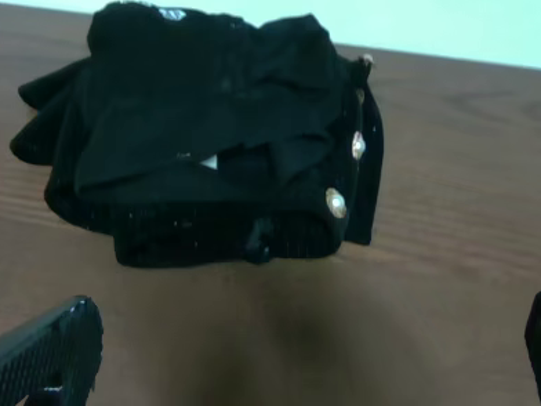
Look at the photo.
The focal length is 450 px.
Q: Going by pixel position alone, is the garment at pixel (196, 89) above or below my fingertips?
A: above
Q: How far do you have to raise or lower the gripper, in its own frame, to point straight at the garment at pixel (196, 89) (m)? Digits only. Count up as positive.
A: -0.040
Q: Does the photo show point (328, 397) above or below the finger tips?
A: below
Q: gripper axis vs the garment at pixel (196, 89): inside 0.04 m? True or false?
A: false
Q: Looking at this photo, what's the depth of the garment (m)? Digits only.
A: 0.370
